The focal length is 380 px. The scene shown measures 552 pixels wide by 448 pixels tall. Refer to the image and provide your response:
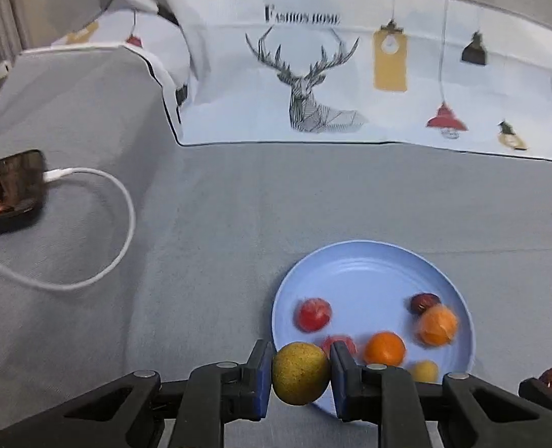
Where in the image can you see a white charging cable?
[131, 222]

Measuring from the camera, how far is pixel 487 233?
0.444 metres

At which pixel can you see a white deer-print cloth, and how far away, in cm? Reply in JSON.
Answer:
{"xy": [365, 88], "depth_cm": 60.7}

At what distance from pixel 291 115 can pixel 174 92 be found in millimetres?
188

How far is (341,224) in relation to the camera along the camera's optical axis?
44.7 cm

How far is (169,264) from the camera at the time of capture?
0.401 m

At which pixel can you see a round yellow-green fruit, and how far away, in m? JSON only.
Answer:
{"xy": [300, 373], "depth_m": 0.123}

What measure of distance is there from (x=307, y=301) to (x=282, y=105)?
1.207 ft

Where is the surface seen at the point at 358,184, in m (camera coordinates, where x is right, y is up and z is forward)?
(0.110, 0.054, 0.497)

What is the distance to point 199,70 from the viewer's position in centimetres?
56.6

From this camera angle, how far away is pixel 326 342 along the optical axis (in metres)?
0.326

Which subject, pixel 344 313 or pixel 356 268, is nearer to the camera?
pixel 344 313

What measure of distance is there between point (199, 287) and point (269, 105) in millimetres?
342

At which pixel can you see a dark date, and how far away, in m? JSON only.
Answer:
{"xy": [424, 303], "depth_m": 0.352}

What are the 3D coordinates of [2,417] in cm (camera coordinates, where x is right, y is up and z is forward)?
(-16.3, -10.6, 15.4)

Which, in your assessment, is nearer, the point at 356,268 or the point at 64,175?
the point at 64,175

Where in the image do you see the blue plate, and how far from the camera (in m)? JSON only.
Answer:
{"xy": [365, 270], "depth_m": 0.392}

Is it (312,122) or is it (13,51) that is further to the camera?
(13,51)

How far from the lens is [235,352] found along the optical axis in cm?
33.4

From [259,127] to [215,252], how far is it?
24.7 centimetres

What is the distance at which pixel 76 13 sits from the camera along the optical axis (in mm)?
557

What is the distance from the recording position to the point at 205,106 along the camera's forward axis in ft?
1.918
